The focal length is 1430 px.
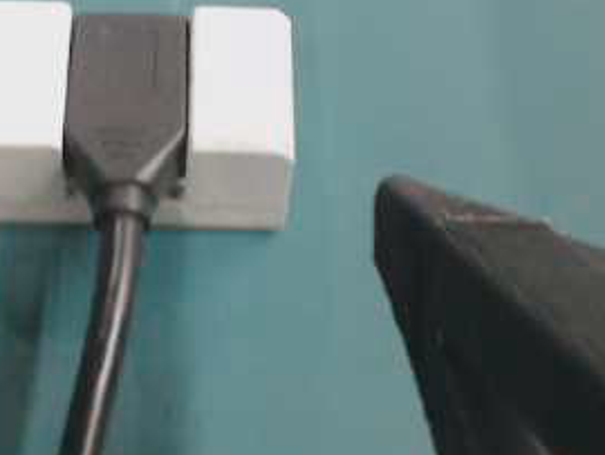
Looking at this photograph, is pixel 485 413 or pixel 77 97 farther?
pixel 77 97

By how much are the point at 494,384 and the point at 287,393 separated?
9.6cm

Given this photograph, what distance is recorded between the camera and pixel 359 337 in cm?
23.7

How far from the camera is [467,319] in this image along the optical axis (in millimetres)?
141

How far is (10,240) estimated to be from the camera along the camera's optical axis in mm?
240

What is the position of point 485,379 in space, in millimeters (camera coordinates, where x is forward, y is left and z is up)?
(139, -17, -14)

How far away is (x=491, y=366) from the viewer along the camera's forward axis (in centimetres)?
13.7

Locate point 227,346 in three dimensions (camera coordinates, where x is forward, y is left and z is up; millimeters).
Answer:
(234, 12, -19)

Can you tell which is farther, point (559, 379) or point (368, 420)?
point (368, 420)

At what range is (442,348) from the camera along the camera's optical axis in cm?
15.1

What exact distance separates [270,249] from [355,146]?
25 millimetres

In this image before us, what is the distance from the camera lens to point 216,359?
0.233 metres

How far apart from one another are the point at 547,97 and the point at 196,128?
7.2 cm

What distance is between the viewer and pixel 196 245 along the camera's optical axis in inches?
9.52

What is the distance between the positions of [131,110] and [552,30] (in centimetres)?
8.8

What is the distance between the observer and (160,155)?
0.218 m

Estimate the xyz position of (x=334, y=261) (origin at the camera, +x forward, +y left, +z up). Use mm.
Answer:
(243, -5, -6)

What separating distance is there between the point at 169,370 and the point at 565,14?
102 mm

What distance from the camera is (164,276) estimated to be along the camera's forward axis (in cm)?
23.9

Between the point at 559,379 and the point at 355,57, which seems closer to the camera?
the point at 559,379
